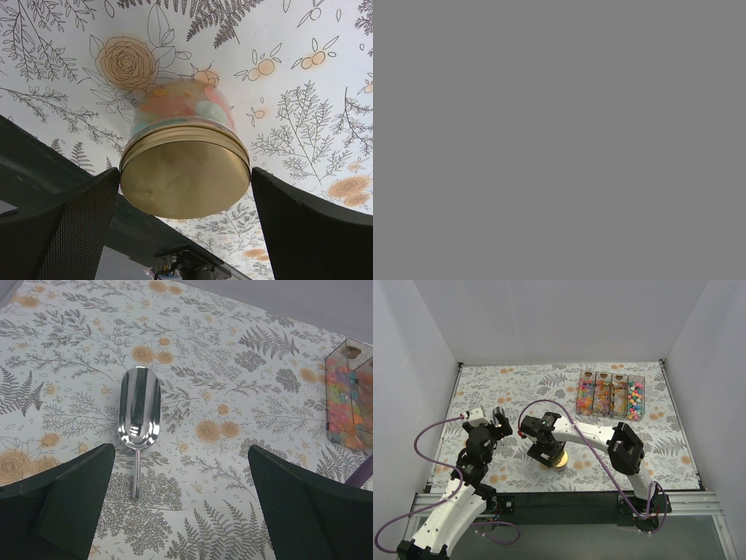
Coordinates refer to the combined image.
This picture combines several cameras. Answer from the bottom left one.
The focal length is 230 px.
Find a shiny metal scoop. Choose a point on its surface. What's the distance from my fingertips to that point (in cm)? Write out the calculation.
Where the fingertips would meet: at (179, 449), depth ~ 14.9 cm
Shiny metal scoop: at (139, 411), depth ~ 30.5 cm
Ahead = object depth - fingertip depth = 30.5 - 14.9 = 15.6 cm
Right of the fingertips ~ -5.5 cm
Down from the fingertips ~ -3.2 cm
Straight-line distance = sqrt(ahead**2 + right**2 + down**2) = sqrt(15.6**2 + (-5.5)**2 + (-3.2)**2) = 16.8 cm
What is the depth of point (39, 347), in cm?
37.0
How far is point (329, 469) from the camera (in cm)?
40.6
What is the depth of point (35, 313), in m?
0.397
